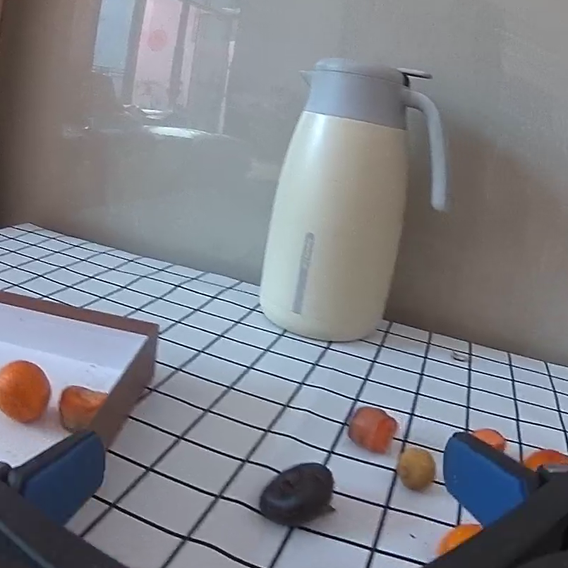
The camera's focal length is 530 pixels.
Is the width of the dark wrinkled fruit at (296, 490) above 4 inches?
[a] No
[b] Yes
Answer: a
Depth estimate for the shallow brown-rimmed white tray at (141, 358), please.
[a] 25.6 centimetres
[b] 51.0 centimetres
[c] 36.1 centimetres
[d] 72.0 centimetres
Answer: c
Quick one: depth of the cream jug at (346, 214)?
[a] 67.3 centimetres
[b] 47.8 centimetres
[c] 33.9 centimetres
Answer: b
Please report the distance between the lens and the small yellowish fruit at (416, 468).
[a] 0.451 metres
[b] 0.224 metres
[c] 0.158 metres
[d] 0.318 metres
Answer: d
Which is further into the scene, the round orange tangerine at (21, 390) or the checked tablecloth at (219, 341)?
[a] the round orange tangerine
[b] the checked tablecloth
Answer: b
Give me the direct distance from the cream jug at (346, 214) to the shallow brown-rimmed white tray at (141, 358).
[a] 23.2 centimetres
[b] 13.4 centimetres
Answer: a
